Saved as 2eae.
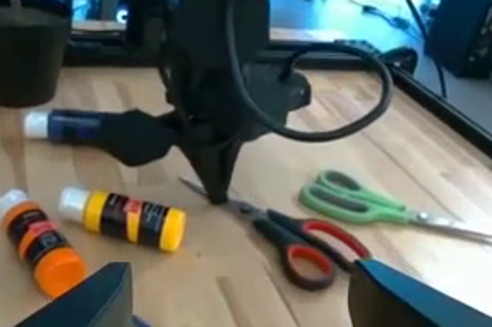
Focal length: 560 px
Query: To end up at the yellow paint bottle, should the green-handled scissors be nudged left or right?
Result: left
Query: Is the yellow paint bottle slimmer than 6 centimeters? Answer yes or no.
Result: yes
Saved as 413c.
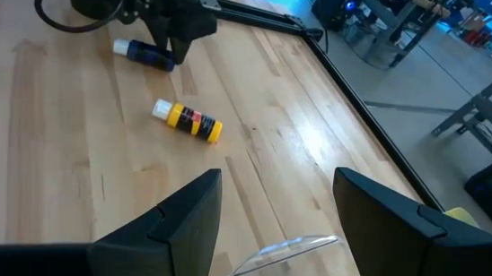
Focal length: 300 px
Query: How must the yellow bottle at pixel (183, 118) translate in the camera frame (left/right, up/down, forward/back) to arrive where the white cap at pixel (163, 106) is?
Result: 2.8 centimeters left, 1.8 centimeters up, 0.0 centimeters back
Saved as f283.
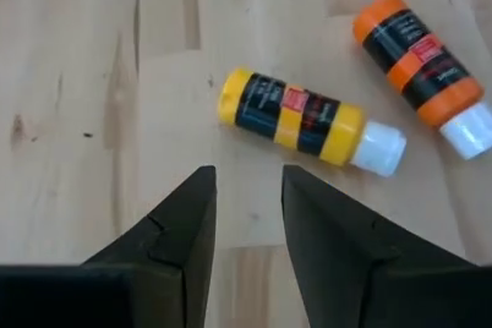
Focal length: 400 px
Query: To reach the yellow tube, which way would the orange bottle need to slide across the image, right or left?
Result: left
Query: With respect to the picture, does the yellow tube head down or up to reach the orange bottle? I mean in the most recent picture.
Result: up
